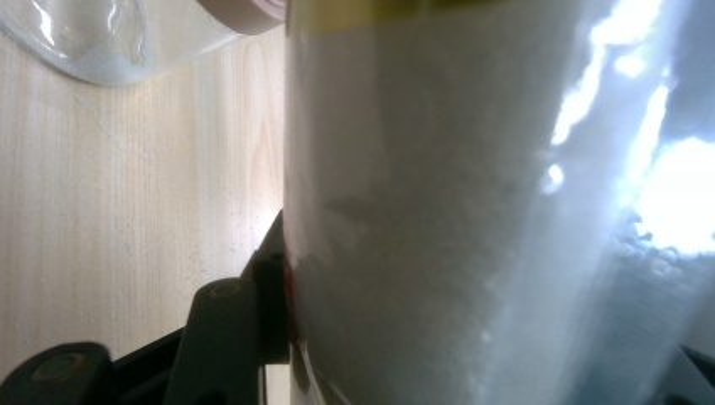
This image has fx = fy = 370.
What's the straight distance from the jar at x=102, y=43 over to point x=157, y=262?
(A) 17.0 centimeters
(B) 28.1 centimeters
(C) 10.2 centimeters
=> C
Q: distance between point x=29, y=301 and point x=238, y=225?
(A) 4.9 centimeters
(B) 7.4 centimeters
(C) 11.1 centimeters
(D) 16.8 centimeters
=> C
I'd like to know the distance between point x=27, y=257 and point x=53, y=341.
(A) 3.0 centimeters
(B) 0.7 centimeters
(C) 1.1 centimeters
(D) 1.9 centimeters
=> A
